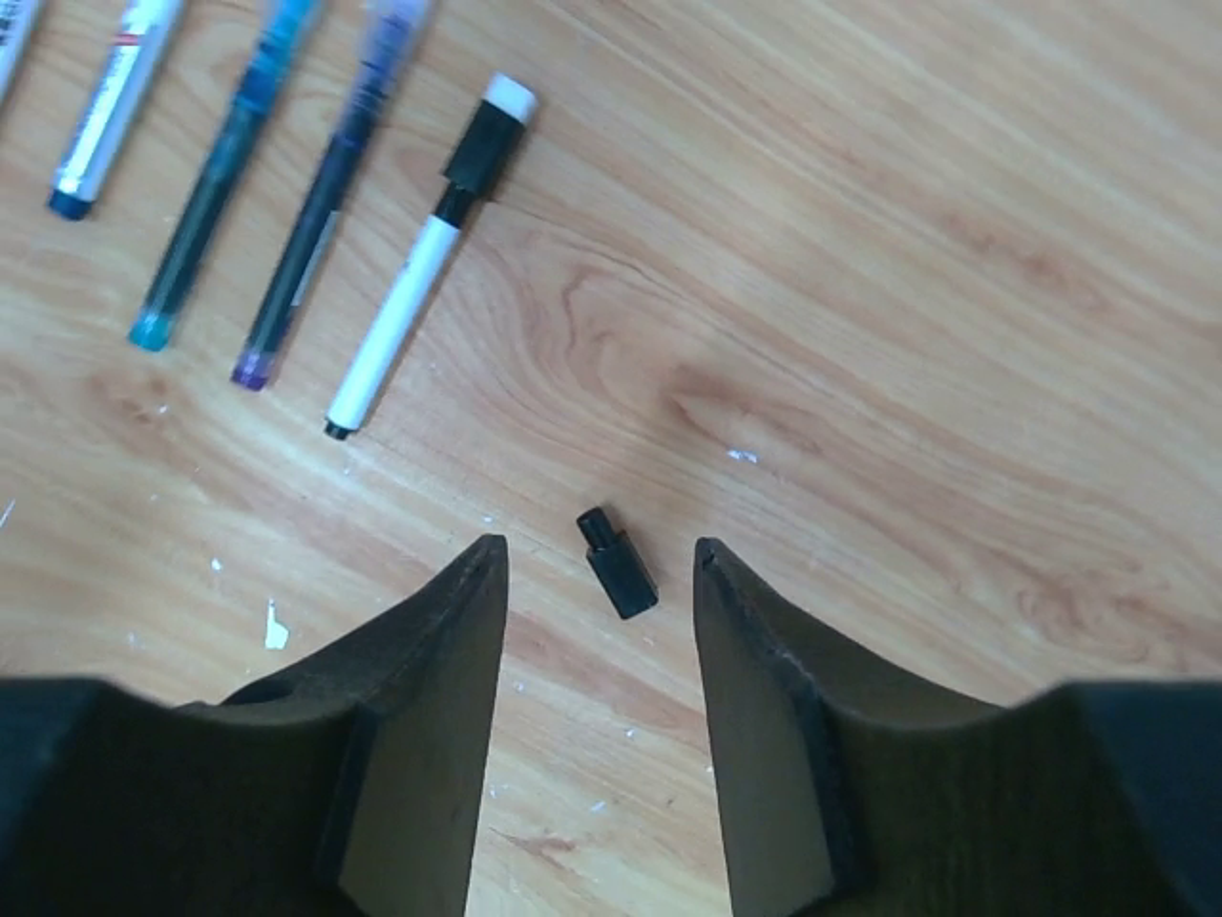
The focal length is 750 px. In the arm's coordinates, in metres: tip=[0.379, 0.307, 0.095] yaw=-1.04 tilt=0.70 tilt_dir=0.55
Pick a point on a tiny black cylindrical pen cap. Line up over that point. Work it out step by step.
Tiny black cylindrical pen cap: pixel (617, 564)
Where the gripper would land: (588, 475)
Error right in the image ≈ 0.010 m
Error up in the image ≈ -0.025 m
Image right, in the arm's axes = (cos(yaw), sin(yaw)) = (cos(-1.04), sin(-1.04)) = (0.506, -0.862)
Image up, in the arm's axes = (-sin(yaw), cos(yaw)) = (0.862, 0.506)
Move = error right * image right + error up * image up = 0.010 * (0.506, -0.862) + (-0.025) * (0.862, 0.506) = (-0.016, -0.021) m
New position = tip + move = (0.379, 0.307) + (-0.016, -0.021) = (0.363, 0.286) m
Distance to move = sqrt((-0.016)^2 + (-0.021)^2) = 0.026 m
Already lined up (within 0.02 m)? 0.026 >= 0.02, so no
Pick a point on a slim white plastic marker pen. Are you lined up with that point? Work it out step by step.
Slim white plastic marker pen: pixel (485, 148)
Where the gripper would land: (588, 475)
Error right in the image ≈ -0.027 m
Error up in the image ≈ 0.092 m
Image right, in the arm's axes = (cos(yaw), sin(yaw)) = (cos(-1.04), sin(-1.04)) = (0.506, -0.862)
Image up, in the arm's axes = (-sin(yaw), cos(yaw)) = (0.862, 0.506)
Move = error right * image right + error up * image up = -0.027 * (0.506, -0.862) + 0.092 * (0.862, 0.506) = (0.066, 0.070) m
New position = tip + move = (0.379, 0.307) + (0.066, 0.070) = (0.445, 0.377) m
Distance to move = sqrt(0.066^2 + 0.070^2) = 0.096 m
Lined up (within 0.02 m)? 0.096 >= 0.02, so no
